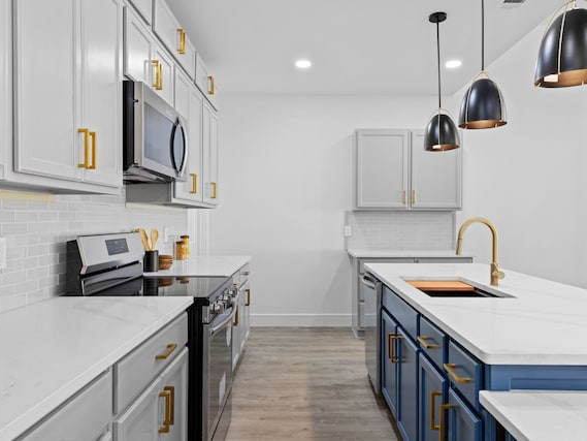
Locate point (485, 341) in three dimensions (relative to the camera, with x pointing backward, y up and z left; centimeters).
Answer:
(-128, -35, -55)

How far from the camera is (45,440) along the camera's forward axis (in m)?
0.90

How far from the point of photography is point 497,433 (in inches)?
48.5

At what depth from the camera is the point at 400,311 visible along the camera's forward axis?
231cm

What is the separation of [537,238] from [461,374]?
425 cm

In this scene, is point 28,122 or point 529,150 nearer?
point 28,122

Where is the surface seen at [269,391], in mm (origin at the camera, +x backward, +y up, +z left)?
(-3174, -1197, 165)

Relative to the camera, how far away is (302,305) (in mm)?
5151

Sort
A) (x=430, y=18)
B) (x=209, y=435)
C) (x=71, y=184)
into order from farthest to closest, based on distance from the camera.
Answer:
(x=430, y=18) → (x=209, y=435) → (x=71, y=184)

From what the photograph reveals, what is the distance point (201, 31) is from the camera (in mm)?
3386

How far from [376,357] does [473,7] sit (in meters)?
2.39

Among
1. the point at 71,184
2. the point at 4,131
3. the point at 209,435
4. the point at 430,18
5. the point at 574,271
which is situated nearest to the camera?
the point at 4,131

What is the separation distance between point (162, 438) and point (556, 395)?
4.18 feet

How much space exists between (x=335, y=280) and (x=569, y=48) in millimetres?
3887

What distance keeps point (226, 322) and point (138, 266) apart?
0.73 m

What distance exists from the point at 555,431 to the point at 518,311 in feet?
2.81

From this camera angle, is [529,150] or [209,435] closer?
[209,435]

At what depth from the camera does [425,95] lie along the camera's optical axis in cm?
509

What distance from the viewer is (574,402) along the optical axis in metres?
1.06

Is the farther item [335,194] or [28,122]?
[335,194]

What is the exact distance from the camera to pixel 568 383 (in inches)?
46.6

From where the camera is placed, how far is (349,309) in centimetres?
514

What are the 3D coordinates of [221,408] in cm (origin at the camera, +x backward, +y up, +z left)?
(-231, -95, 36)
